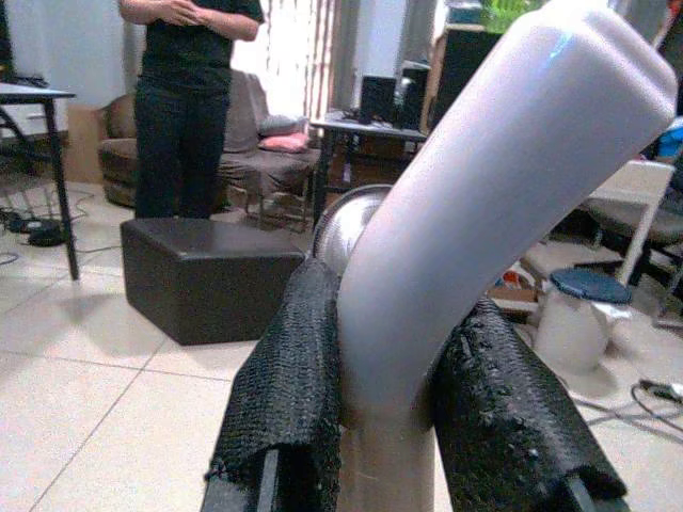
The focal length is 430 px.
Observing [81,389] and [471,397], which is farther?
[81,389]

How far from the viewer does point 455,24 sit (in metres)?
1.28

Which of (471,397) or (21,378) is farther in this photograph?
(21,378)

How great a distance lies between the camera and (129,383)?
102.4cm

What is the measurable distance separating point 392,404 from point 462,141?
4.5 centimetres

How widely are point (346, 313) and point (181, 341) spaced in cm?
121.4

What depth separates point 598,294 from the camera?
3.868 ft

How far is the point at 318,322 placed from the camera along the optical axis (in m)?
0.07

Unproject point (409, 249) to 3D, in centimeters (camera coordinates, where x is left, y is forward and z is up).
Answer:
(-1.1, 6.7, 0.0)

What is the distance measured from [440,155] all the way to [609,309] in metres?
1.32

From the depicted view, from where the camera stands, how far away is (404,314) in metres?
0.07

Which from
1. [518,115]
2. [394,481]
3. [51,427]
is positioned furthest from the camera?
[51,427]

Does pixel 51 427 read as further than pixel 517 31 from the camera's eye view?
Yes

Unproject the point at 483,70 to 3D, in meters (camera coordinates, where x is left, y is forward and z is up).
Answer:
(-0.023, 0.068, 0.029)

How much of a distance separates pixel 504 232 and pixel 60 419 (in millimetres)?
1105

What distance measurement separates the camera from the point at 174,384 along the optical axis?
1.04 metres

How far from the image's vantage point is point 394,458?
0.269ft

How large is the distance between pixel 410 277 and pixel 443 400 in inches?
0.83

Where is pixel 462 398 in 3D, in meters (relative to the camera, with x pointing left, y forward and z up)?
(-0.018, 0.064, -0.022)

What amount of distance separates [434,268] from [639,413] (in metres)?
1.38

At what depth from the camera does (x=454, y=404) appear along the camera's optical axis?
0.216ft

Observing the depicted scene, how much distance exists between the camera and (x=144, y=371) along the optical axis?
3.509ft

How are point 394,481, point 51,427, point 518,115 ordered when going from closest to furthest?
1. point 518,115
2. point 394,481
3. point 51,427
